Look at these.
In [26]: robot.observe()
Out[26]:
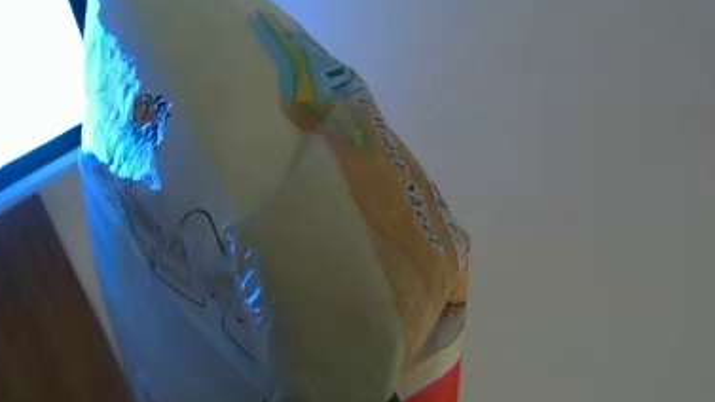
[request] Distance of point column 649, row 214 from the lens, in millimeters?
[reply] I'd estimate 258 mm.
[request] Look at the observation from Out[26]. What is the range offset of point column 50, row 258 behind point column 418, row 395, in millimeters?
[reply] My estimate is 220 mm.
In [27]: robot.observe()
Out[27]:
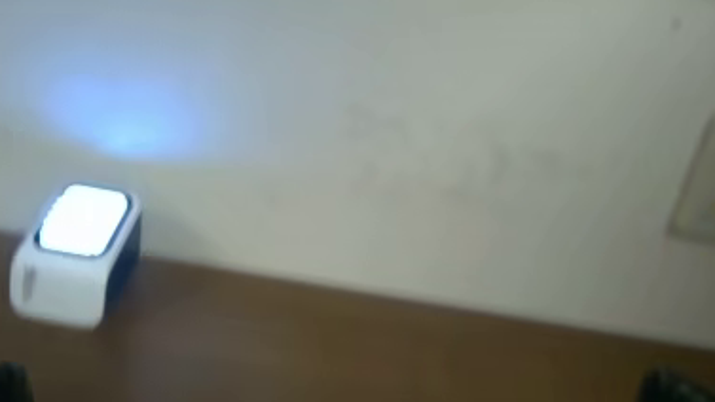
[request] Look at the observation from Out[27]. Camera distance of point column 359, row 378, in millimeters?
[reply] It's about 577 mm away.
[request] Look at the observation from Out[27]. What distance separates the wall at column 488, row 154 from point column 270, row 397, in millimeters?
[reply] That's roughly 317 mm.
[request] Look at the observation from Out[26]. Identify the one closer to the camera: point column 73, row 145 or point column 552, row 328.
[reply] Should be point column 73, row 145.
